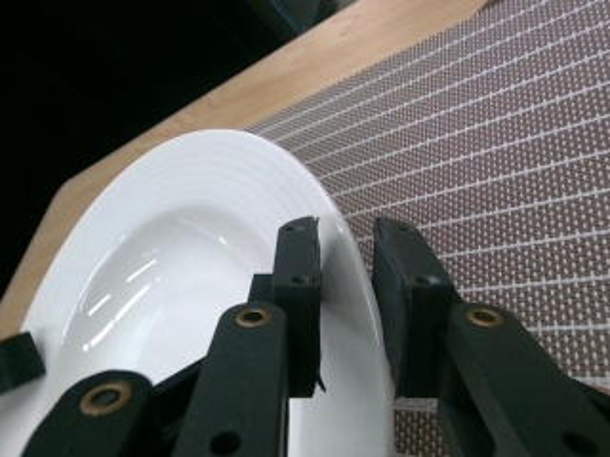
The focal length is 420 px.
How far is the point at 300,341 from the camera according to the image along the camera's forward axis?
2.94 inches

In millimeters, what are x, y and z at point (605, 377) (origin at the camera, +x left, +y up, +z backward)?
(-70, -35, -95)

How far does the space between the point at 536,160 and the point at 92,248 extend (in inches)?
7.59

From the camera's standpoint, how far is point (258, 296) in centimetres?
8.3

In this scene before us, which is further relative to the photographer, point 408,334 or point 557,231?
point 557,231

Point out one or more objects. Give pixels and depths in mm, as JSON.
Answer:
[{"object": "mat", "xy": [576, 143], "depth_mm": 123}]

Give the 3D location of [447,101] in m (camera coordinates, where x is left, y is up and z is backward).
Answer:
(-0.057, 0.051, -0.165)

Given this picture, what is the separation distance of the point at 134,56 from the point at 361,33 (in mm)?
1141

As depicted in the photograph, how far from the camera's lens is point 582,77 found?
130 millimetres

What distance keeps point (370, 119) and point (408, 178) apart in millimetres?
45

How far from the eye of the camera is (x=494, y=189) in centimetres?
13.4

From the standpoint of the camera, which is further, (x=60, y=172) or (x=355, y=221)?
(x=60, y=172)

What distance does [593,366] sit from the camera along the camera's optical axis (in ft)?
0.319

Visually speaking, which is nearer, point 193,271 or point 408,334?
point 408,334

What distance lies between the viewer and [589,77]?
129 millimetres

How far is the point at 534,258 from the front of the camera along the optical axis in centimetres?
11.7

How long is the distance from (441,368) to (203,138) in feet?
0.413

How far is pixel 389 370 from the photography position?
0.077 meters
